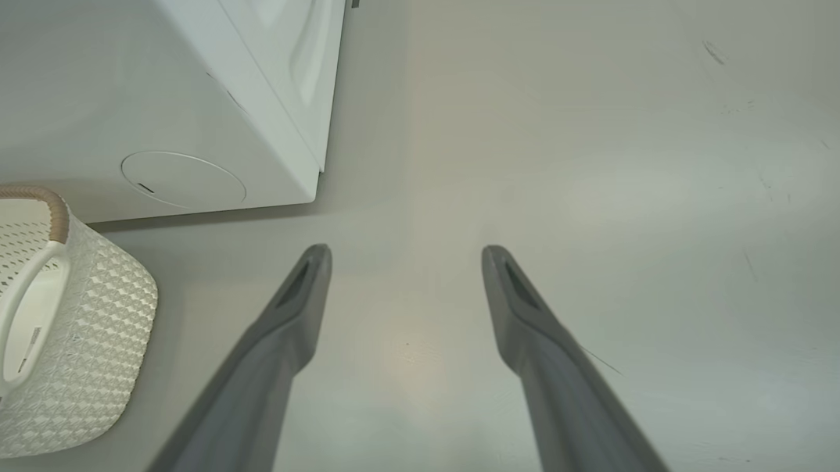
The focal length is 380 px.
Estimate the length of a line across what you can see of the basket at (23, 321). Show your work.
Real size ≈ 23.1 cm
Opposite edges: (23, 186), (23, 455)
Size in pixels = 455 − 186 = 269 px
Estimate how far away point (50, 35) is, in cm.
23.3
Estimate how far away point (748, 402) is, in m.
0.288
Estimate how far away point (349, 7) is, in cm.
64.8
